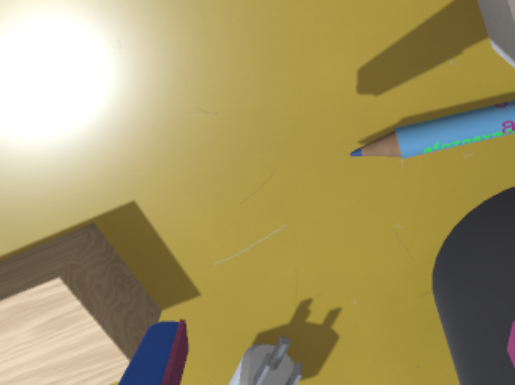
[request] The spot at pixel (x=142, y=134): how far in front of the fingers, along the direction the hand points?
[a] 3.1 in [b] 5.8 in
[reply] [a]
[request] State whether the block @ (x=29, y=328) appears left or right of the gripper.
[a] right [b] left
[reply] [b]
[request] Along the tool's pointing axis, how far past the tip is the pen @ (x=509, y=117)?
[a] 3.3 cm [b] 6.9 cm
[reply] [b]
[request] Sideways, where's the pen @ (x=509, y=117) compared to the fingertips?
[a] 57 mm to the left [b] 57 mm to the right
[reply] [b]
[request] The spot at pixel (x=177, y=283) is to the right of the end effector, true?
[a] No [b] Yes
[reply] [a]
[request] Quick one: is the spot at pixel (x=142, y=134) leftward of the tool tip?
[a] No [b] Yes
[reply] [b]
